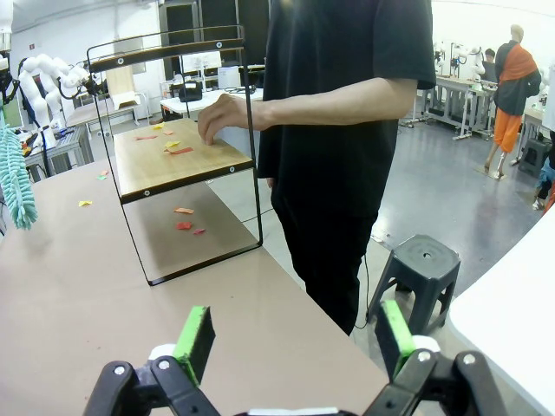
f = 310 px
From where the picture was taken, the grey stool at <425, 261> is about 111 centimeters away.
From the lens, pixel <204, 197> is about 73 centimeters away.
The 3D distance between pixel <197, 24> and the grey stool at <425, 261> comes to 657 centimeters.
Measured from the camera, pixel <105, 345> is 36 centimeters away.
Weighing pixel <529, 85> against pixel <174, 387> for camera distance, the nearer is pixel <174, 387>.
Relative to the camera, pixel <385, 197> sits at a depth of 240 centimeters.
